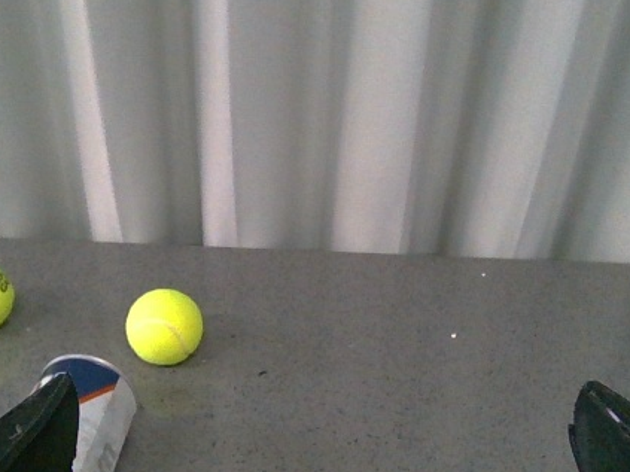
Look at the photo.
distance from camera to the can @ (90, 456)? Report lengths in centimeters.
about 36.3 cm
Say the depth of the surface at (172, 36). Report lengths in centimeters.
about 64.0 cm
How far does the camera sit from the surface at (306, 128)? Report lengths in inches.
about 27.3 in
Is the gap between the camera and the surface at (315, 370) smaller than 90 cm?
yes
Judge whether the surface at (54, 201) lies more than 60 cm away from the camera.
yes
